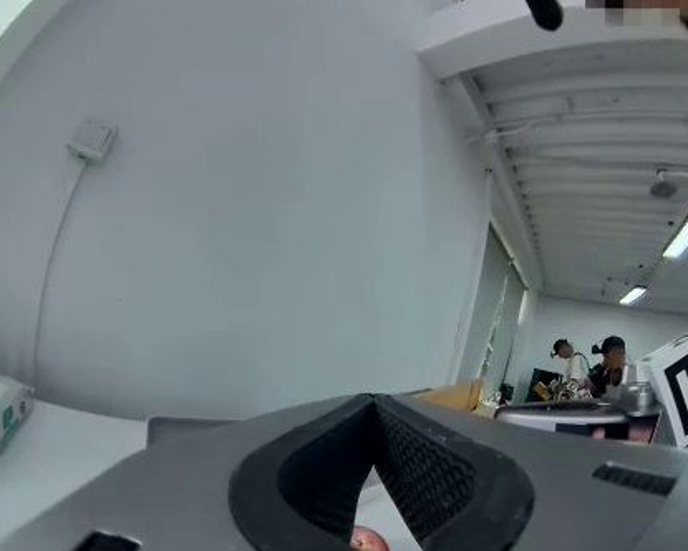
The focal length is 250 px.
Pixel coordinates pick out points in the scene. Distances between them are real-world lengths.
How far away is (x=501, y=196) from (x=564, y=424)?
8.002 ft

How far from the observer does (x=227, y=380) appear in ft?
2.039

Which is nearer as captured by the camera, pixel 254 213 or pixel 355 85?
pixel 254 213

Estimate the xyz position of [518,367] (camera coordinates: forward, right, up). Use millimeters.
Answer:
(4056, 3379, -1820)

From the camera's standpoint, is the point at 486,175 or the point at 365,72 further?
the point at 486,175

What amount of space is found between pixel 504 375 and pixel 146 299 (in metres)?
5.346

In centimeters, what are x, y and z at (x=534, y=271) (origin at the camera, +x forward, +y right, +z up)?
(359.2, 325.5, 7.7)

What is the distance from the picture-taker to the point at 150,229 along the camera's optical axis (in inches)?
18.84

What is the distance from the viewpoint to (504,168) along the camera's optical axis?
5.688 ft

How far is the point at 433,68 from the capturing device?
106.9cm

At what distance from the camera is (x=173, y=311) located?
52.7cm

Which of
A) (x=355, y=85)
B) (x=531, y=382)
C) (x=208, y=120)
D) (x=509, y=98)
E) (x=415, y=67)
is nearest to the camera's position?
(x=208, y=120)

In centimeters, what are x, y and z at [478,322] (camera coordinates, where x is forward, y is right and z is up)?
(253.6, 149.7, -53.4)

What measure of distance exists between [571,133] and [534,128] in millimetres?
280

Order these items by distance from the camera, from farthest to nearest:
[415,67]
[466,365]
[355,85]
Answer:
1. [466,365]
2. [415,67]
3. [355,85]

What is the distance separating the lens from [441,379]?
5.014ft

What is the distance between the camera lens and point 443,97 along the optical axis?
1212mm

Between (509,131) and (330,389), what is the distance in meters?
2.006

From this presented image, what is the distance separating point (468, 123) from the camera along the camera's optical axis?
137.8cm

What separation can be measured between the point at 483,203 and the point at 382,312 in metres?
1.350

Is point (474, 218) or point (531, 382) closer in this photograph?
point (474, 218)

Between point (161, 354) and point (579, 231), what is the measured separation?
371.8cm

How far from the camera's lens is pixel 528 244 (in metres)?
2.768
